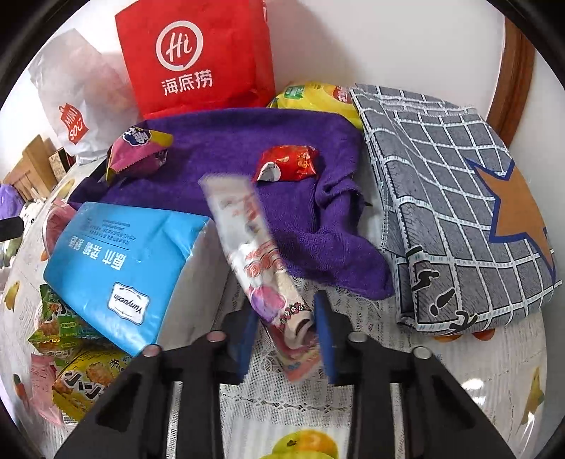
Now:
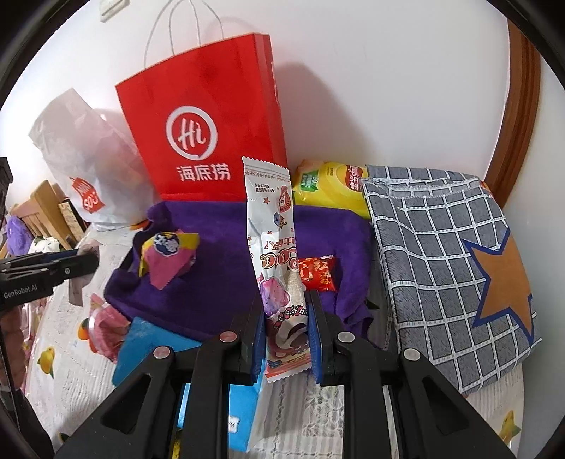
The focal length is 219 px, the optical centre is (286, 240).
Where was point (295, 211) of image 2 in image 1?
[277, 113]
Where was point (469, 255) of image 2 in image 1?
[473, 172]
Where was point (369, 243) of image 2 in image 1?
[357, 139]
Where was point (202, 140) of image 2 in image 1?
[188, 50]
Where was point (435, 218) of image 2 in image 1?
[432, 133]
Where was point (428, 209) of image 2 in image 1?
[423, 124]
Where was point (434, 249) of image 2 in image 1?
[433, 156]
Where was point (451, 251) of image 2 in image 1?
[453, 163]
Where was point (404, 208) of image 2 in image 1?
[397, 119]
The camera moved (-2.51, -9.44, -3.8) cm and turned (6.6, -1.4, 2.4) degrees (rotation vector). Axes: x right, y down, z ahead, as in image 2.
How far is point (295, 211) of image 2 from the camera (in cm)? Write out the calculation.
Match in image 1: (277, 113)
Lens distortion: too large to triangulate
Estimated depth ≈ 30.9 cm
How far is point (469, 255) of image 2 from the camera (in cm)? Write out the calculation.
Match in image 1: (473, 172)
Lens distortion: too large to triangulate
Estimated depth ≈ 23.0 cm
